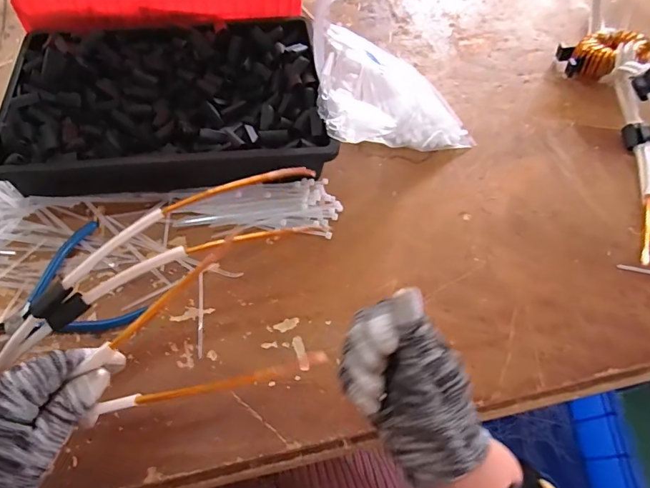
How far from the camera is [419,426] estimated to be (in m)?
0.280

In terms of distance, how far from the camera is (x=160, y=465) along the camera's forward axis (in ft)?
1.103

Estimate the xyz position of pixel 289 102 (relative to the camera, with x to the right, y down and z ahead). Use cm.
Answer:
(-4.4, -16.3, 49.5)

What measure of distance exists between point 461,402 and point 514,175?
0.343 meters

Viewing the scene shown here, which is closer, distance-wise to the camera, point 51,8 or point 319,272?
point 319,272

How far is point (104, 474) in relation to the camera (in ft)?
1.065

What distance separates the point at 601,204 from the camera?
537 millimetres

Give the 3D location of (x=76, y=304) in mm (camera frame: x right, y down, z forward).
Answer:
(-193, 47, 307)

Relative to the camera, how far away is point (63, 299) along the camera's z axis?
0.992 ft

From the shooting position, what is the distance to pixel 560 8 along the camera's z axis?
74.6 cm

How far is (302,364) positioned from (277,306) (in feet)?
0.201

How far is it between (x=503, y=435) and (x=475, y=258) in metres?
0.783

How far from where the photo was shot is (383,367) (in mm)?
294

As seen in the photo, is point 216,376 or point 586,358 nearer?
point 216,376

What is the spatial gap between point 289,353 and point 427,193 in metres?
0.250

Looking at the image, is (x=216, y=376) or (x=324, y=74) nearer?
(x=216, y=376)

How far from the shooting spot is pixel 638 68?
1.891ft

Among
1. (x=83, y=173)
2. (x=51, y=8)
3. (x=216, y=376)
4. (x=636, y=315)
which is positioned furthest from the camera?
(x=51, y=8)

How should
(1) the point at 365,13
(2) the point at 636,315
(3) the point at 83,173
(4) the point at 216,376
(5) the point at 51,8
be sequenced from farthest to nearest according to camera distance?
1. (1) the point at 365,13
2. (5) the point at 51,8
3. (2) the point at 636,315
4. (3) the point at 83,173
5. (4) the point at 216,376

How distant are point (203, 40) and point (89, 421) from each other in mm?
461

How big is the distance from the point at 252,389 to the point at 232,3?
0.493 m

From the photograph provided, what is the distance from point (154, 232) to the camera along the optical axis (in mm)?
447

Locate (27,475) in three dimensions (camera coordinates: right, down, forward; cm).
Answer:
(-18.3, 14.3, 23.7)
